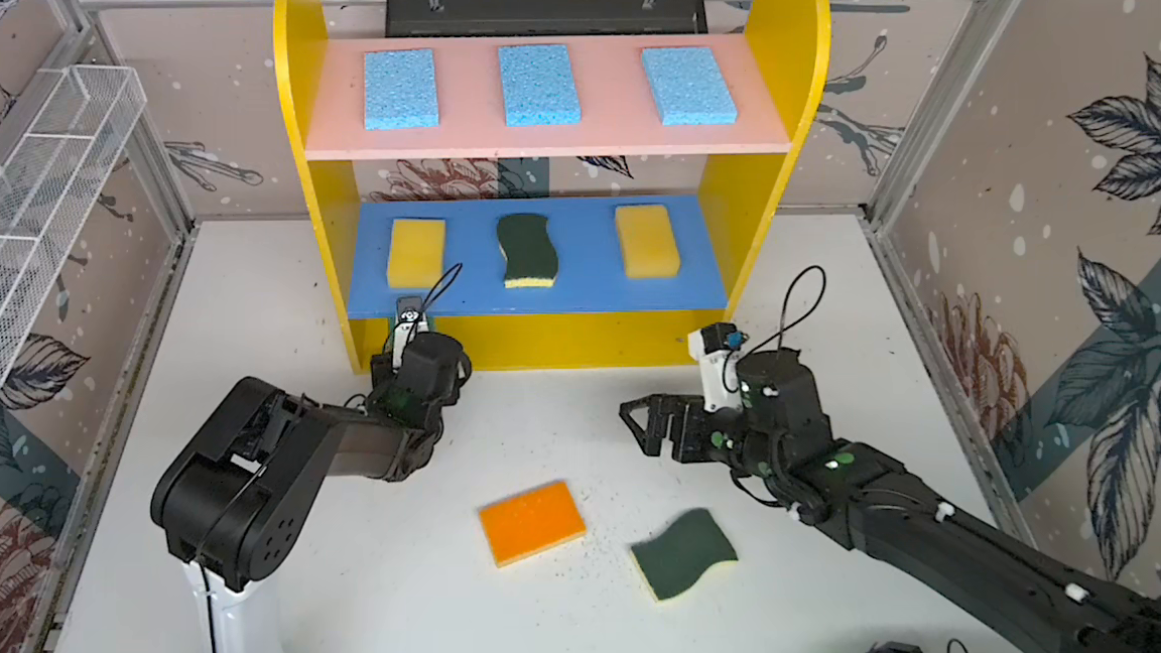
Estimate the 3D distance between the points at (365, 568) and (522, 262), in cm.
42.0
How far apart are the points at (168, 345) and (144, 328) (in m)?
0.103
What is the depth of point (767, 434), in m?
0.669
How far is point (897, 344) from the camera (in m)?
1.077
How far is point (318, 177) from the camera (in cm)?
75.8
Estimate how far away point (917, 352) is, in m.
1.072
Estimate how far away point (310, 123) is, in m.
0.761
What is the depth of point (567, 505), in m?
0.901
